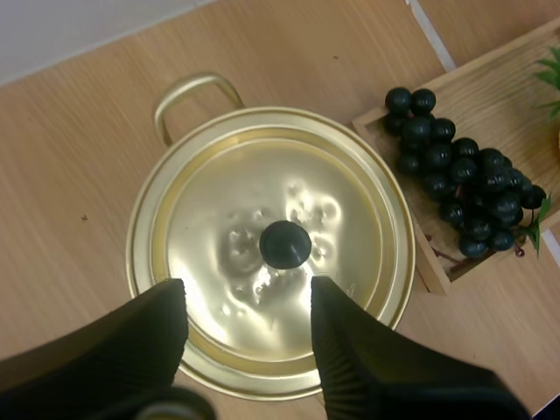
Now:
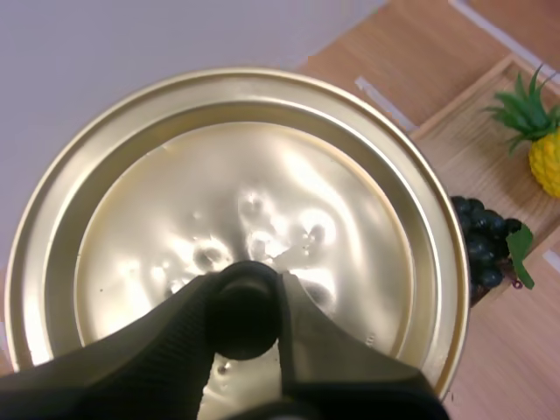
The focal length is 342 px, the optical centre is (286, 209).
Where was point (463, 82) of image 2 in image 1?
[513, 29]
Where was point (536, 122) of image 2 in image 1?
out of view
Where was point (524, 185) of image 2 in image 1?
[544, 156]
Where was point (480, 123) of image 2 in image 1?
[521, 79]
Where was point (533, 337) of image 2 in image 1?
[512, 305]
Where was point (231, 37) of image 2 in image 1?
out of view
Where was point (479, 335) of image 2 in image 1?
[465, 296]
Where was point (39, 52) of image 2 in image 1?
out of view
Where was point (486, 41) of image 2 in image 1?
out of view
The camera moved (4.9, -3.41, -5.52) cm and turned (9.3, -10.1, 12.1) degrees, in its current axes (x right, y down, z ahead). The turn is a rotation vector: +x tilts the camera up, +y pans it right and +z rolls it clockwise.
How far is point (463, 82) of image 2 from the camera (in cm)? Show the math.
Match in image 1: (513, 29)
Lens distortion: small
Corrected for the turn = (513, 29) rotated by (-9.3, 10.1, -12.1) degrees = (545, 26)
Shift in x = 545 - 463 = 82 px
Pixels from centre = 545 - 286 = 259 px
Depth = (focal length × move right - pixels from centre × move ahead) / shift = (342 × 4.9 - 259 × (-5.52)) / 82 = (1675.8 - (-1429.68)) / 82 = 3105.48 / 82 = 37.9 cm
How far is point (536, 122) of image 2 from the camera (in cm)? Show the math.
Match in image 1: out of view, so can't triangulate
Estimated depth ≈ 30.6 cm
